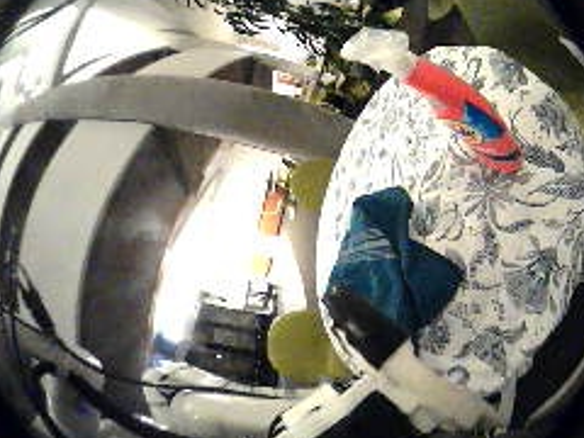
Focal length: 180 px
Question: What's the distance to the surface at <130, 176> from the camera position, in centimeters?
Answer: 140.6 centimeters

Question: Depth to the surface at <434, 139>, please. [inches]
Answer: 12.7 inches

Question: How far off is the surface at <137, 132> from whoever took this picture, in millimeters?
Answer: 1431 millimeters

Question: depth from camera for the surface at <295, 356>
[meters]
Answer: 0.980 meters

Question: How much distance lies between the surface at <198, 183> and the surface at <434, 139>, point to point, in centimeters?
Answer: 332.3 centimeters

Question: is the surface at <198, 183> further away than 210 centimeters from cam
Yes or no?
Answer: Yes

